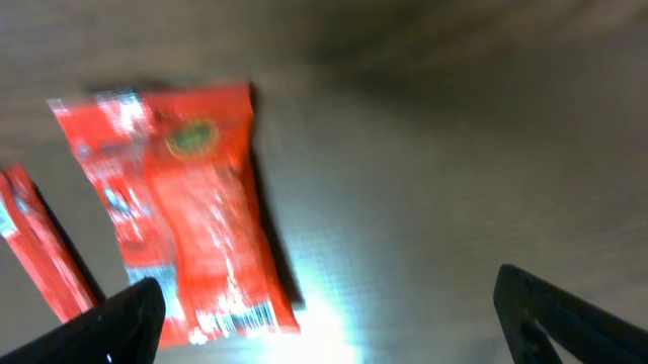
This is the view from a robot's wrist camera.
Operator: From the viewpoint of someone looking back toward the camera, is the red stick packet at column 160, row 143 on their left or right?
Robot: right
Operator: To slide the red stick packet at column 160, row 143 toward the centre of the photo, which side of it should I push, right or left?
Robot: left
